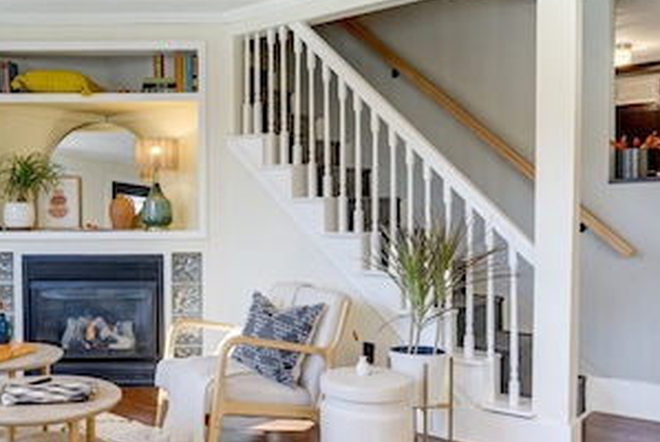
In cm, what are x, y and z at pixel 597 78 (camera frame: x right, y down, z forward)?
(160, -87, 446)

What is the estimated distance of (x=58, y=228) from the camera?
15.2 ft

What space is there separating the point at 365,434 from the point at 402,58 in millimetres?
3309

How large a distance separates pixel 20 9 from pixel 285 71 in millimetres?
1838

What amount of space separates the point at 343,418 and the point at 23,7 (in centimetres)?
335

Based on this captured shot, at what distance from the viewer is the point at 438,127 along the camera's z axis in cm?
529

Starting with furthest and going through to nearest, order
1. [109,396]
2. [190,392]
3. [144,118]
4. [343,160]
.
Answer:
1. [144,118]
2. [343,160]
3. [190,392]
4. [109,396]

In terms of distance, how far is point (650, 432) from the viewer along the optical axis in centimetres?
404

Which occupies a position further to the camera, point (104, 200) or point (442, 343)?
point (104, 200)

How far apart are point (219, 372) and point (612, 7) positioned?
10.8ft

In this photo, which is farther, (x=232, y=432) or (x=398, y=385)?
(x=232, y=432)

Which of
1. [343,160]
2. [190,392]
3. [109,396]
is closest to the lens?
[109,396]

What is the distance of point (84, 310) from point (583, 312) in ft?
10.9

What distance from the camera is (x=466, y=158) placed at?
5.16m

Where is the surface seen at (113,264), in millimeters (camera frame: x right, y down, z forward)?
(-1512, 301, 4486)

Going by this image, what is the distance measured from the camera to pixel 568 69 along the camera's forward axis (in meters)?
3.41

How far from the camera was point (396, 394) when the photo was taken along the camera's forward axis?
299 cm

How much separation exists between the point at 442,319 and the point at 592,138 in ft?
5.66

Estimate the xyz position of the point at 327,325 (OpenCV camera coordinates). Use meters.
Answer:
(-0.03, 0.54, 3.49)

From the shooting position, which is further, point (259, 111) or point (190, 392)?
point (259, 111)

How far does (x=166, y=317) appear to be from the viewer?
456cm

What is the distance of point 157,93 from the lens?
4.56m

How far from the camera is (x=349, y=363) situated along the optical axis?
165 inches
